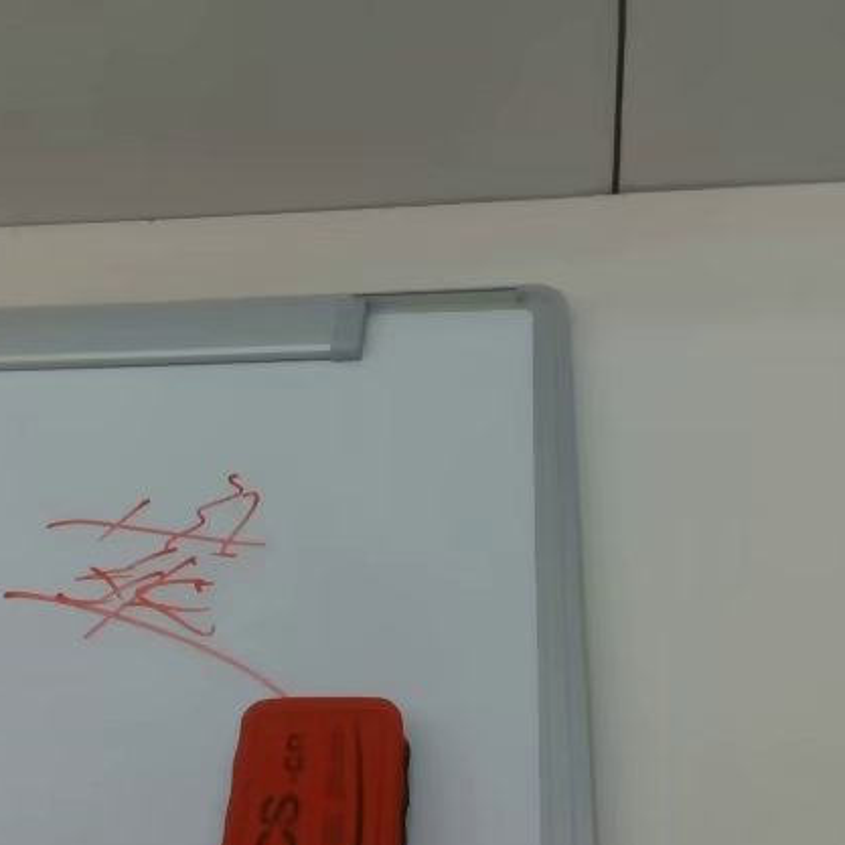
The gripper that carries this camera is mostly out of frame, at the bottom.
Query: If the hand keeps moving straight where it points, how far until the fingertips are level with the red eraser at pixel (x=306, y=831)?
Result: Close to 21.5 centimetres.
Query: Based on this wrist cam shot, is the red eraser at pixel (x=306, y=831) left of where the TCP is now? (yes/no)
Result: Yes.
